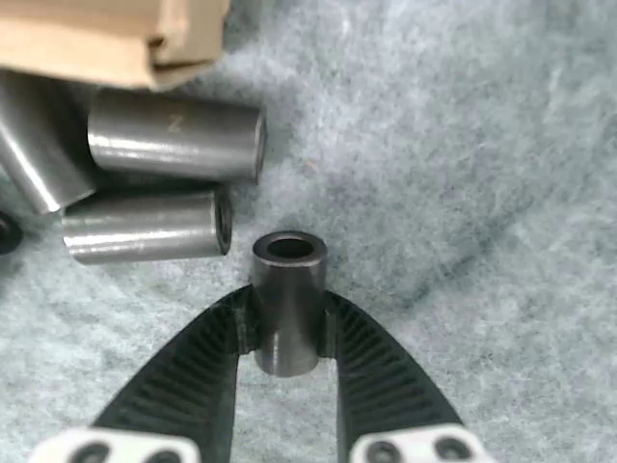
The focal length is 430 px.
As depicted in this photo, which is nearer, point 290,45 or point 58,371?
point 290,45

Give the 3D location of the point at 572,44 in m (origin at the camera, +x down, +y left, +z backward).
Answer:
(-0.042, -0.057, -0.097)

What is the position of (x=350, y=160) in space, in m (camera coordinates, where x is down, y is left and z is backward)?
(-0.018, -0.008, -0.107)

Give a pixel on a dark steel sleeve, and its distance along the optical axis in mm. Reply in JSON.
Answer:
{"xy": [290, 288], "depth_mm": 100}

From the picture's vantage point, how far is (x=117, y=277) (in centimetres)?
11.8

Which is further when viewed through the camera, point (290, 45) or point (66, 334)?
point (66, 334)

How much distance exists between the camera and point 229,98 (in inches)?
3.99

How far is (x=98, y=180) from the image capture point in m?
0.098

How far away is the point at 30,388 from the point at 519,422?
0.151m

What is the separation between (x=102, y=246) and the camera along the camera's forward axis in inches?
3.83

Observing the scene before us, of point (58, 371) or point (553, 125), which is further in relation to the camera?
point (58, 371)

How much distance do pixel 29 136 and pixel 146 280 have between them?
46mm

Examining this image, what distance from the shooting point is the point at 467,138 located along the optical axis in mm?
105

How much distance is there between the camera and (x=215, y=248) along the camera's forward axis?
0.327ft

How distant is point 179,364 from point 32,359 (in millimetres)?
66

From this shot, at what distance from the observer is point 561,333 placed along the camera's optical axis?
0.410ft

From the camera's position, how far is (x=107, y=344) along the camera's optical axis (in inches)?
4.96

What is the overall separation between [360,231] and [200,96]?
5.1cm
